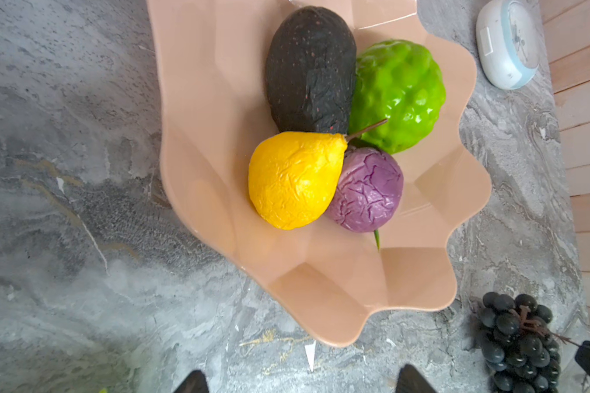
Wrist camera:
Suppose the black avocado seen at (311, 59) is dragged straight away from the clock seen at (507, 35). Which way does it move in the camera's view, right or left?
Left.
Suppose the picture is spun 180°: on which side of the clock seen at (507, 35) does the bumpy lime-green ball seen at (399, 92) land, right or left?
Right.
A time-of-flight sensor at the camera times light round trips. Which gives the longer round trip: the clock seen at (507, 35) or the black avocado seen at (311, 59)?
The clock.
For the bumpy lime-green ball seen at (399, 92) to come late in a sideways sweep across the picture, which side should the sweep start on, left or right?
Left.
